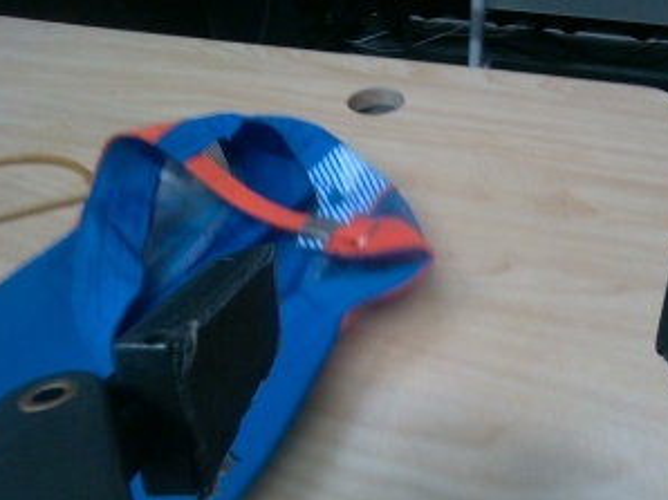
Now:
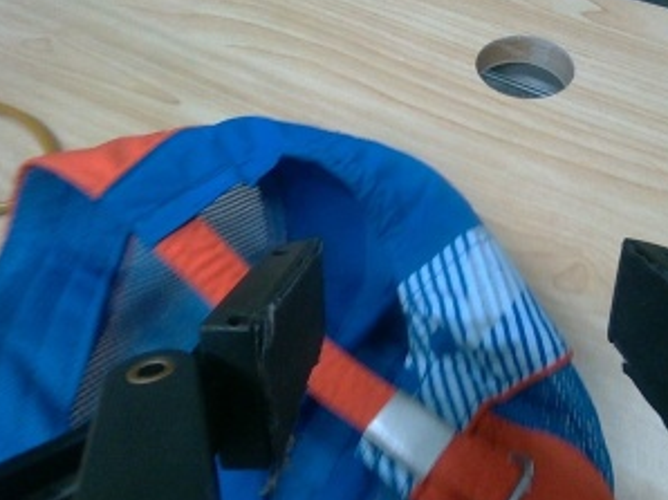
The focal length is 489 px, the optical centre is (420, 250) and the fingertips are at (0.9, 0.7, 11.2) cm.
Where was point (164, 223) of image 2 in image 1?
[190, 150]
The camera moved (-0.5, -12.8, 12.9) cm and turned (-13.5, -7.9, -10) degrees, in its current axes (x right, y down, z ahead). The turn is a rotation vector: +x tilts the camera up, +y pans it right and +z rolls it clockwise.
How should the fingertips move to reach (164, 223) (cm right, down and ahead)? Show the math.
Same point in image 1: (190, 150)
Lens distortion: small
With the camera's turn undone = (190, 150) rotated by (13.5, 7.9, 10) degrees = (283, -5)
Parallax in y = -5 - 223 = -228 px
Pixels from centre = -5 - 250 = -255 px
Depth = (focal length × move down - pixels from centre × move ahead) / parallax = (489 × (-12.8) - (-255) × 12.9) / (-228) = (-6259.2 - (-3289.5)) / (-228) = -2969.7 / (-228) = 13.0 cm
Right of the camera = (x - centre x) × depth / focal length = (164 - 420) × 13.0 / 489 = -6.8 cm
Down from the camera = (y - centre y) × depth / focal length = (223 - 250) × 13.0 / 489 = -0.7 cm
Offset = (right, down, depth) - fingertips = (-6.8, -0.7, 13.0) - (0.9, 0.7, 11.2) = (-7.7, -1.4, 1.8) cm
Is that point where the fingertips would close? no
